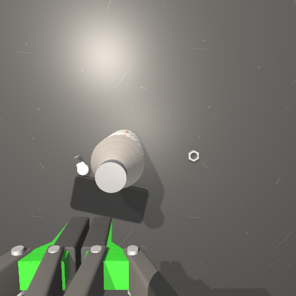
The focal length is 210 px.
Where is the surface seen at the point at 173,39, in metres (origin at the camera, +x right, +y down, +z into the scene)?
(0.045, -0.194, 0.379)

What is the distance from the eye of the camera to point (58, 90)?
0.38 meters

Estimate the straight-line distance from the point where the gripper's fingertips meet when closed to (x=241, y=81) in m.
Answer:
0.38

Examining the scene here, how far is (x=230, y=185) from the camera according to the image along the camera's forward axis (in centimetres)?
42.5

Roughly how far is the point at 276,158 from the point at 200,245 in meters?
0.23

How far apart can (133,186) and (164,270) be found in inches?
7.81

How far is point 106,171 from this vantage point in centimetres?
19.4

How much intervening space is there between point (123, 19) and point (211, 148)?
0.941 ft

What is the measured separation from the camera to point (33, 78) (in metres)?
0.38

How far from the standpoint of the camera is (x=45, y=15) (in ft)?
1.19

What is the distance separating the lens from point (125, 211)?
414mm

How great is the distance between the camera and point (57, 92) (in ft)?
1.25

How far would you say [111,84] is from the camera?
385mm

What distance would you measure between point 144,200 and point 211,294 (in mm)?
259

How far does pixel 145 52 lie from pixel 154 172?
0.23 metres

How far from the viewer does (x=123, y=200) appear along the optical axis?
41.1 cm

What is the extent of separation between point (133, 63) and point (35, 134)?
23.4 centimetres

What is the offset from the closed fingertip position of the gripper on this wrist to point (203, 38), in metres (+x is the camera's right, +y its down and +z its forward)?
(0.130, -0.242, 0.264)

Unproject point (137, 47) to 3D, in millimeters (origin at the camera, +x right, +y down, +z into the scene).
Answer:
(-20, -183, 378)

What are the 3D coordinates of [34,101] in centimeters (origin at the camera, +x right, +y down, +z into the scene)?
(-21.6, -9.0, 38.2)

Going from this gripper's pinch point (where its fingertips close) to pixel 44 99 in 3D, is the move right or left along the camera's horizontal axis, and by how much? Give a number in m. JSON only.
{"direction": "left", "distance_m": 0.164}
